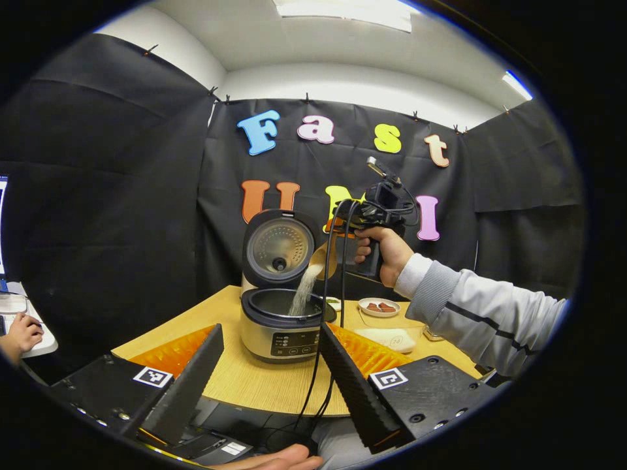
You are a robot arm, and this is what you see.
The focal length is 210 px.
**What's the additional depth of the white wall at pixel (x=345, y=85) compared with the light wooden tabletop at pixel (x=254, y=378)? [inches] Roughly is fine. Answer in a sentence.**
The distance from the camera to the white wall at pixel (x=345, y=85) minus the distance to the light wooden tabletop at pixel (x=254, y=378) comes out to 33 inches.

